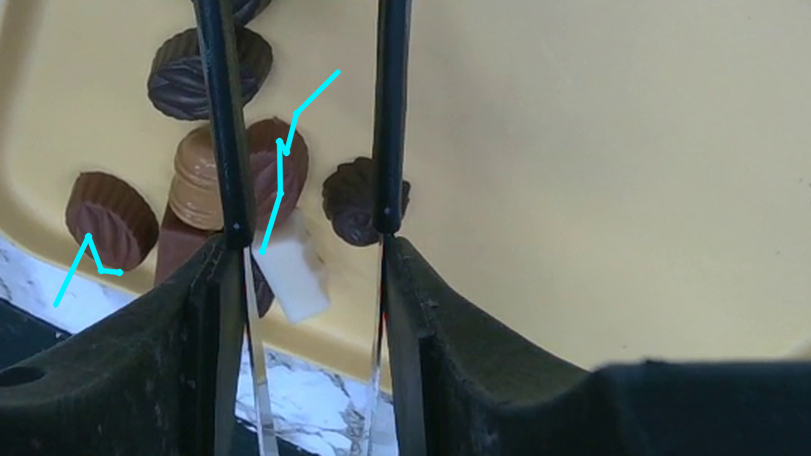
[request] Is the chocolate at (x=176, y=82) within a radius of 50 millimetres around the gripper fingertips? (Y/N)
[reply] N
